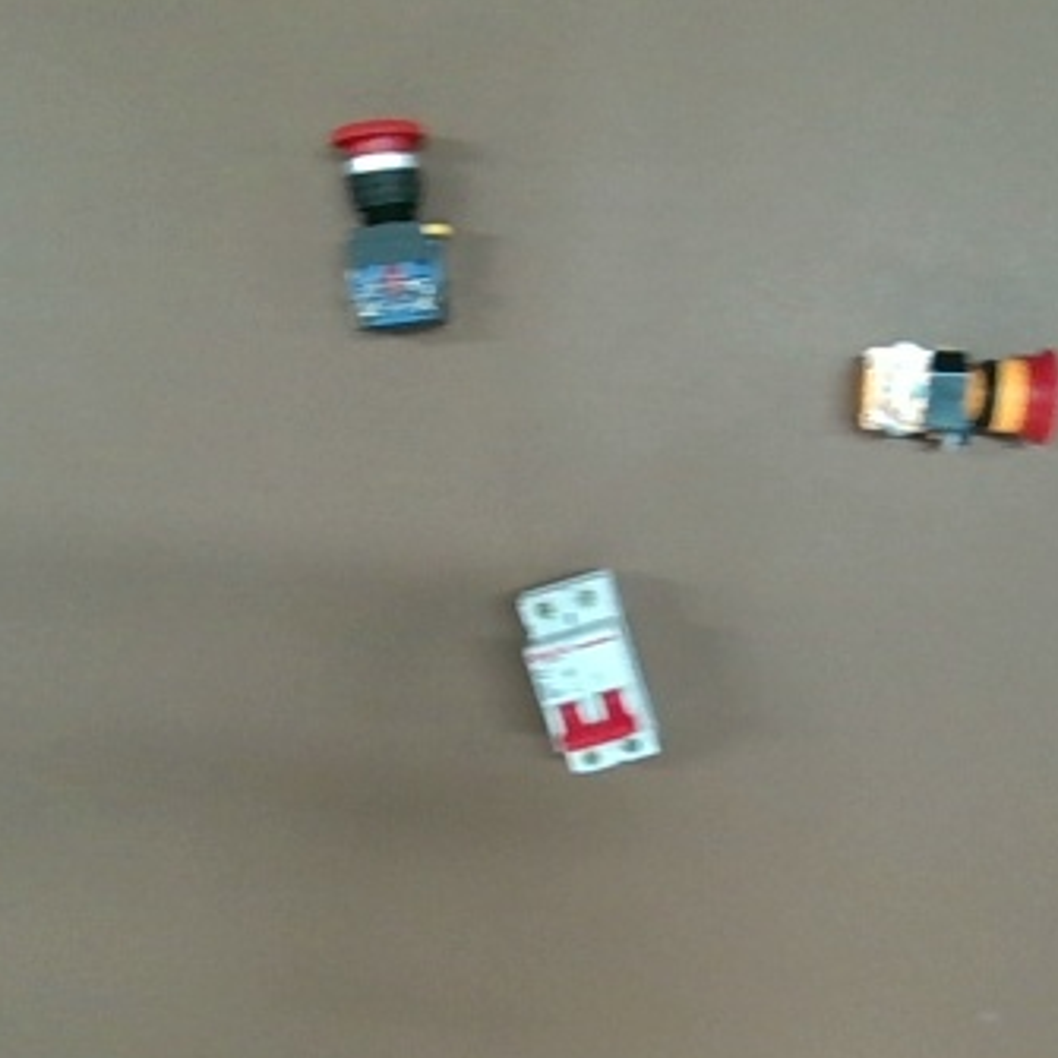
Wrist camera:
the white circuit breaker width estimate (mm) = 42
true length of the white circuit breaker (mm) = 78
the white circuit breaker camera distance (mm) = 475
